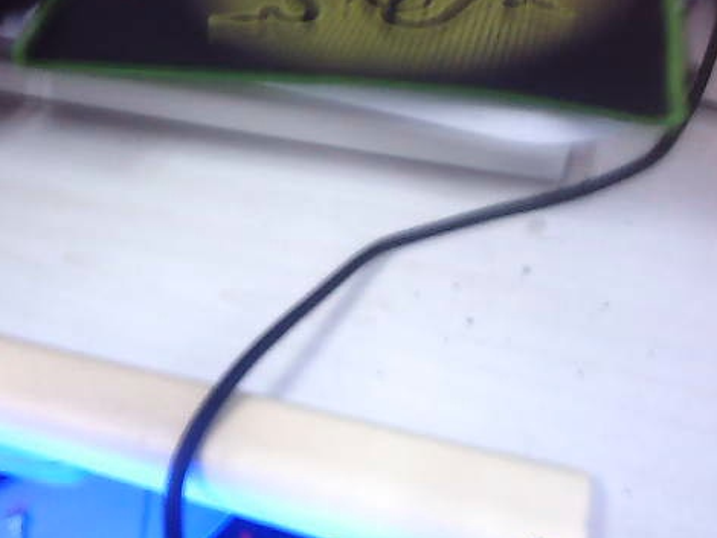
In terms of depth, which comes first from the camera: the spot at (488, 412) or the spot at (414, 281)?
The spot at (488, 412).

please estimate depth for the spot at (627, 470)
Approximately 22.2 cm.

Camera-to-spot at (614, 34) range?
Approximately 29.2 cm.

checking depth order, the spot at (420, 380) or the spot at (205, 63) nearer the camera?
The spot at (420, 380).

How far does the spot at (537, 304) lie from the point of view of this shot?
Approximately 27.5 cm.

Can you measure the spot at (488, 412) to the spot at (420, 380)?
Approximately 2.6 cm.

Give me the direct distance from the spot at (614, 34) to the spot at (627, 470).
Approximately 17.5 cm.

